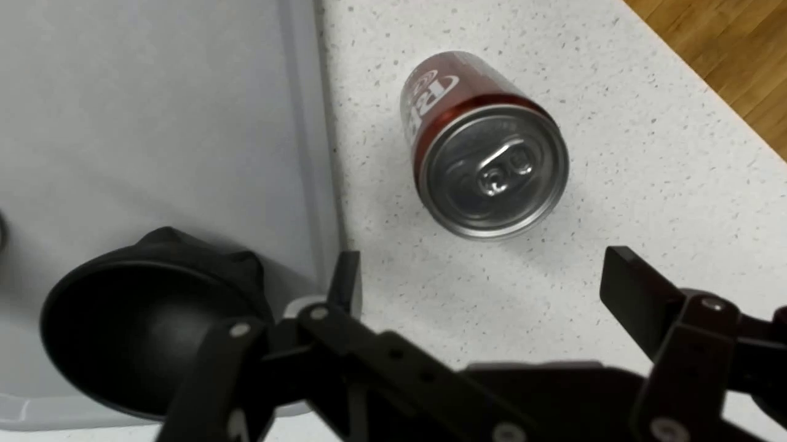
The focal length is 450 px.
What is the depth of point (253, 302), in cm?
23.8
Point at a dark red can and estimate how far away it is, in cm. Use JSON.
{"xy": [486, 153], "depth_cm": 16.3}
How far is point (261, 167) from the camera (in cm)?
26.2
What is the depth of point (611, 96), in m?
0.253
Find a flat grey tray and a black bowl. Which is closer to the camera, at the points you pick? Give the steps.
Flat grey tray: at (185, 123), depth ≈ 24.7 cm
Black bowl: at (142, 331), depth ≈ 28.0 cm
Compare the depths: 24.7 < 28.0
Closer: flat grey tray
